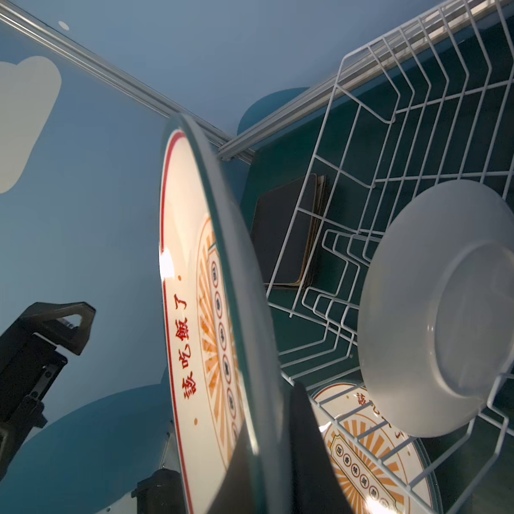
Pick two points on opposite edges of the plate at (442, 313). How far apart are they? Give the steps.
Physical size ≈ 18.0 cm
Opposite edges: (425, 436), (462, 180)
Size in the image = √((462 - 425)² + (436 - 180)²) = 259 px
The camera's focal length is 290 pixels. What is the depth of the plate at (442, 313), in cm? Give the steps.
Depth = focal length × physical size / size in the image = 290 × 18.0 / 259 = 20.2 cm
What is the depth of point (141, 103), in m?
0.785
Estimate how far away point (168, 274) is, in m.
0.208
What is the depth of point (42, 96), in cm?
66.9
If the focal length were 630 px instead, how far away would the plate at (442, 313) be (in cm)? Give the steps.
Depth = focal length × physical size / size in the image = 630 × 18.0 / 259 = 43.8 cm
